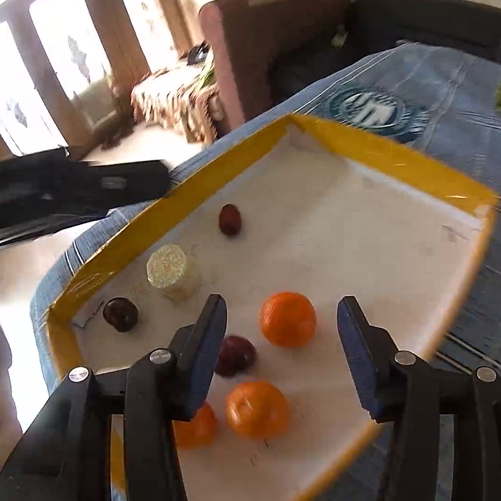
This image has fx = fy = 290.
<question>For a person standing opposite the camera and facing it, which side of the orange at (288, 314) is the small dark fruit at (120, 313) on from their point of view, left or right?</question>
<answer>Right.</answer>
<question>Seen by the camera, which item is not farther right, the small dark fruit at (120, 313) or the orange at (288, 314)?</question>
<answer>The small dark fruit.</answer>
